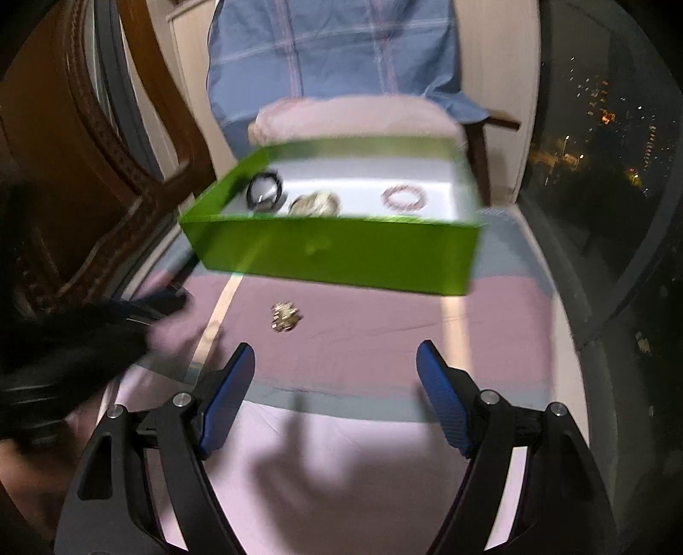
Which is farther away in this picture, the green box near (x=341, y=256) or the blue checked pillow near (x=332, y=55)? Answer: the blue checked pillow
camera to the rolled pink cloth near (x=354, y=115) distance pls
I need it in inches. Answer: 15.1 inches
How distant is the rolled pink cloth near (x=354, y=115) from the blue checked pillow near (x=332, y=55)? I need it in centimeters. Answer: 59.6 centimeters
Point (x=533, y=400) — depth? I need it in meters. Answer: 0.130 meters
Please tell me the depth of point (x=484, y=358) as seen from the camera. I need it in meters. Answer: 0.163 meters
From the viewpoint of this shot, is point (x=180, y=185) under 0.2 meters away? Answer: no
